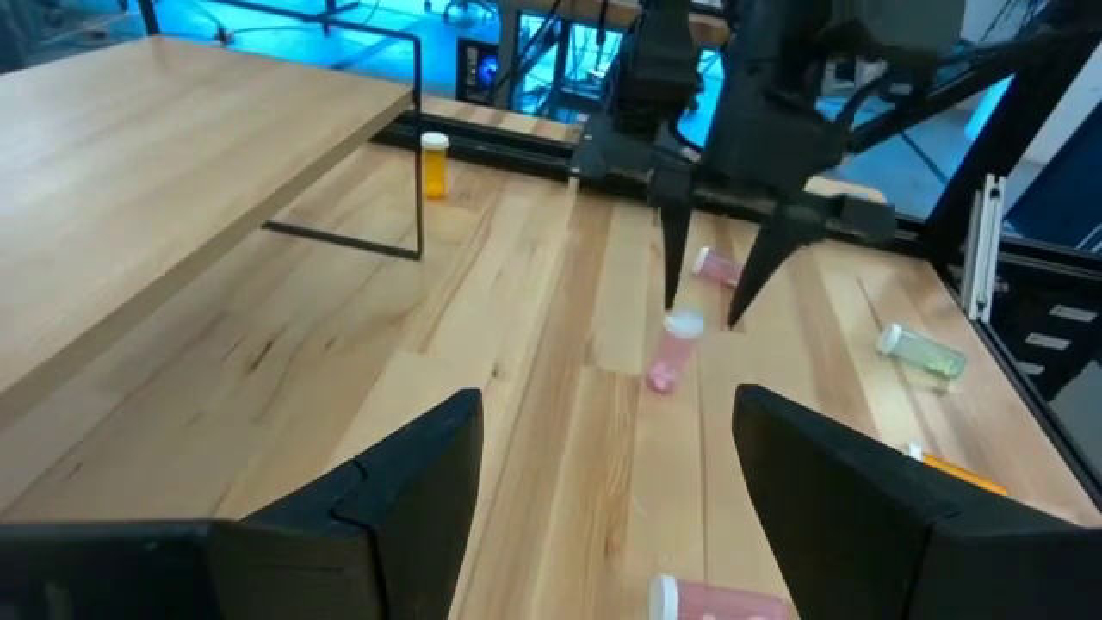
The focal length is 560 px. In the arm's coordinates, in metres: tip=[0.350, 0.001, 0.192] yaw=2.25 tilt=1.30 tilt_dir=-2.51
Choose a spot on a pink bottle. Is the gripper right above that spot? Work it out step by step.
Pink bottle: at (682, 326)
Where the gripper would land: below the picture
Gap right in the picture ≈ 0.094 m
Gap up in the picture ≈ 0.218 m
Picture right, in the arm's axes = (cos(yaw), sin(yaw)) = (cos(2.25), sin(2.25)) = (-0.628, 0.778)
Picture up, in the arm's axes = (-sin(yaw), cos(yaw)) = (-0.778, -0.628)
Move = gap right · picture right + gap up · picture up = 0.094 · (-0.628, 0.778) + 0.218 · (-0.778, -0.628) = (-0.229, -0.064) m
New position = tip + move = (0.350, 0.001) + (-0.229, -0.064) = (0.121, -0.063) m
Length of the move = √((-0.229)² + (-0.064)²) = 0.238 m
Lined up (within 0.02 m)? 0.238 ≥ 0.02, so no
